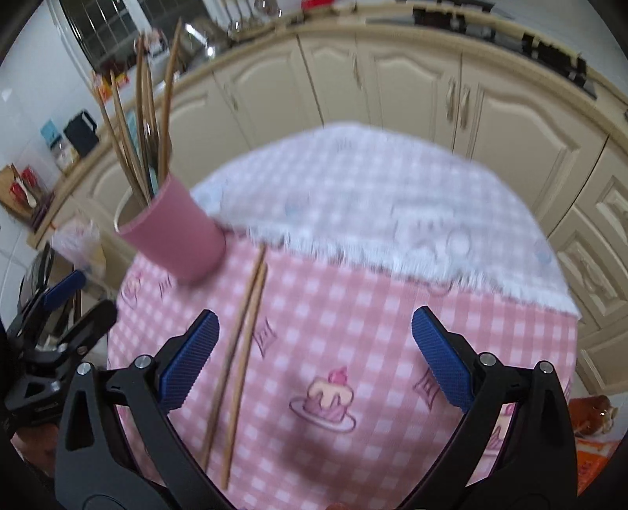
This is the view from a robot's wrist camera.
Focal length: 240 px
depth to the point at (x=284, y=250) (centimetres) = 24
depth to the point at (x=218, y=432) (centimetres) = 15
depth to the point at (x=309, y=228) (centimetres) = 25
depth to the point at (x=377, y=47) (centimetres) = 57
depth to the point at (x=312, y=361) (centimetres) = 18
depth to the point at (x=219, y=144) (centimetres) = 102
the point at (x=314, y=315) observed depth (centimetres) = 20
straight-line distance the point at (x=377, y=47) to the point at (x=314, y=315) (centimetres) = 81
